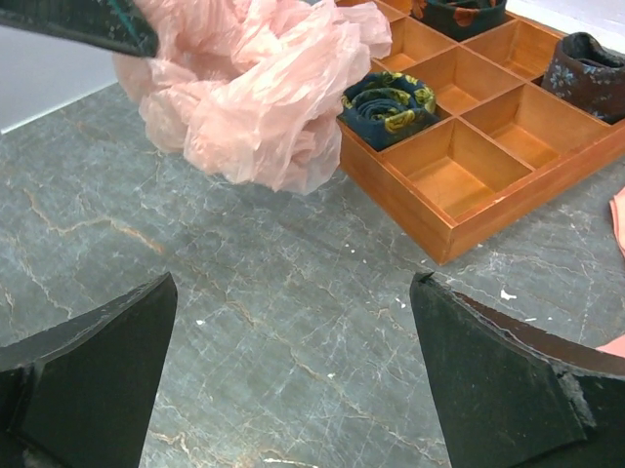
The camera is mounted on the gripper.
Input: farther from camera: point 316,334 than point 291,145?
(A) No
(B) Yes
Output: (B) Yes
Input: I'm wondering how far point 291,145 is from point 20,215.
(A) 21 centimetres
(B) 33 centimetres
(C) 14 centimetres
Output: (B) 33 centimetres
Input: What's the range from the camera to point 266,362?
(A) 29 centimetres
(B) 17 centimetres
Output: (A) 29 centimetres
Input: Roughly how far is point 266,362 from point 316,334 in the actual scene?
(A) 3 centimetres
(B) 4 centimetres
Output: (B) 4 centimetres
Input: How far is point 247,203 from where the picture was taken?
(A) 54 centimetres
(B) 39 centimetres
Output: (B) 39 centimetres
Input: Estimate the distance between the camera and point 248,136.
(A) 37 centimetres
(B) 69 centimetres
(C) 128 centimetres
(D) 20 centimetres
Output: (D) 20 centimetres
Input: Is point 459,102 nearer than 100 centimetres to the camera or not?
(A) Yes
(B) No
Output: (A) Yes
Input: Where along the depth axis is point 20,215, counting from the camera?
(A) 60 centimetres
(B) 40 centimetres
Output: (B) 40 centimetres
